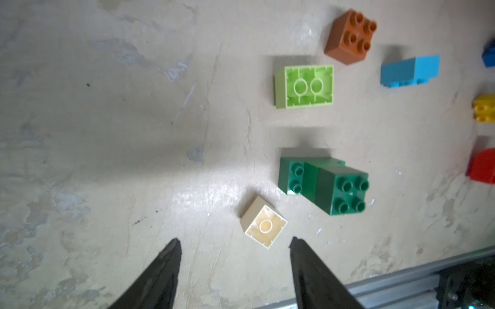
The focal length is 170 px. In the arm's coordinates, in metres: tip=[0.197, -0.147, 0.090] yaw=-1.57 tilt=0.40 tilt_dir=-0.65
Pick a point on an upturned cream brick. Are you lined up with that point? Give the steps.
Upturned cream brick: at (263, 227)
Going straight down, the gripper lands at: (220, 194)
Offset right in the image ~ 0.042 m
Offset up in the image ~ -0.036 m
Image right, in the arm's axes = (cos(yaw), sin(yaw)) = (cos(-1.57), sin(-1.57)) = (0.001, -1.000)
Image up, in the arm's axes = (-sin(yaw), cos(yaw)) = (1.000, 0.001)
Move = offset right * image right + offset up * image up = 0.042 * (0.001, -1.000) + (-0.036) * (1.000, 0.001) = (-0.036, -0.042) m
New position = tip + move = (0.197, -0.147) + (-0.036, -0.042) = (0.161, -0.189) m
Length of the move = sqrt((-0.036)**2 + (-0.042)**2) = 0.055 m
Lined up (within 0.02 m)? 0.055 >= 0.02, so no
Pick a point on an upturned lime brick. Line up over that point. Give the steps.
Upturned lime brick: at (305, 86)
Going straight down, the gripper lands at: (220, 194)
Offset right in the image ~ 0.070 m
Offset up in the image ~ 0.091 m
Image right, in the arm's axes = (cos(yaw), sin(yaw)) = (cos(-1.57), sin(-1.57)) = (0.001, -1.000)
Image up, in the arm's axes = (-sin(yaw), cos(yaw)) = (1.000, 0.001)
Move = offset right * image right + offset up * image up = 0.070 * (0.001, -1.000) + 0.091 * (1.000, 0.001) = (0.091, -0.070) m
New position = tip + move = (0.197, -0.147) + (0.091, -0.070) = (0.288, -0.217) m
Length of the move = sqrt(0.091**2 + (-0.070)**2) = 0.115 m
Lined up before the move (within 0.02 m)? 0.115 >= 0.02, so no
